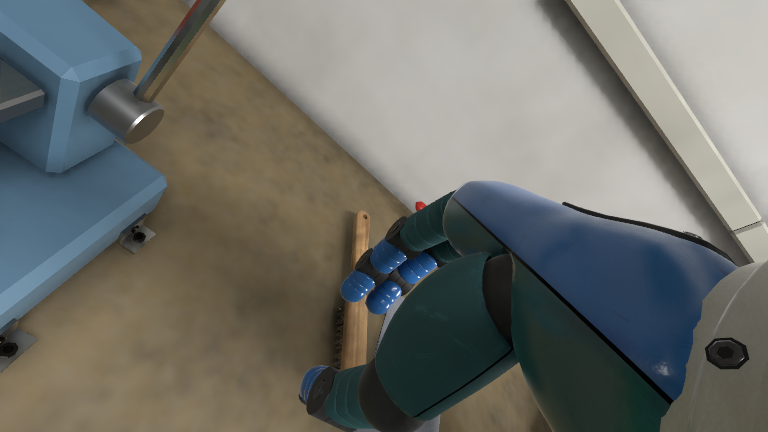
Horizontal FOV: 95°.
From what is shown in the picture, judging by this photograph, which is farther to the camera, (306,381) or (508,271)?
(306,381)

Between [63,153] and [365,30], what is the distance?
0.400m

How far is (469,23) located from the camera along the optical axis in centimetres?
47.8

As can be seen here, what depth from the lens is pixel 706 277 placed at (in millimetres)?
56

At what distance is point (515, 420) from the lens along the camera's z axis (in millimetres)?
590

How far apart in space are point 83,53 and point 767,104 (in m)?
0.713

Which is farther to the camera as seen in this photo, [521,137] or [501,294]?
[521,137]

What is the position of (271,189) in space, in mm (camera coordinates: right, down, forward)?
(-153, -36, 481)

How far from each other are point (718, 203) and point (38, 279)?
773 millimetres

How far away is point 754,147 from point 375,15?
0.553m

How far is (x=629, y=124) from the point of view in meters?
0.507

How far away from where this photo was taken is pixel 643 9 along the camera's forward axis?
42.5 cm

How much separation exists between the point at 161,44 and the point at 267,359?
432 mm

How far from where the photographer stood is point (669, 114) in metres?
0.462

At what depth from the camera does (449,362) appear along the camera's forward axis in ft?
0.274

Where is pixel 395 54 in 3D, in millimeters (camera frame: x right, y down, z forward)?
(17, -239, 525)

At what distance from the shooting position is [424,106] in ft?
1.847

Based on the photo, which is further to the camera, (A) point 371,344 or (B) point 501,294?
(A) point 371,344

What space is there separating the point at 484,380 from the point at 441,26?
505mm

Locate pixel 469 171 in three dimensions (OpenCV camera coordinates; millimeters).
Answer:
(148, -77, 614)

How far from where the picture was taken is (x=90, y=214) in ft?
0.892

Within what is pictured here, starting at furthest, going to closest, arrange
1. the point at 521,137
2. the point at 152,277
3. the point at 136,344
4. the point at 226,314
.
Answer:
1. the point at 521,137
2. the point at 226,314
3. the point at 152,277
4. the point at 136,344

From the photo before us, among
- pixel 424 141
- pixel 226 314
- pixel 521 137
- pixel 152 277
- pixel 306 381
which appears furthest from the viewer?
pixel 424 141
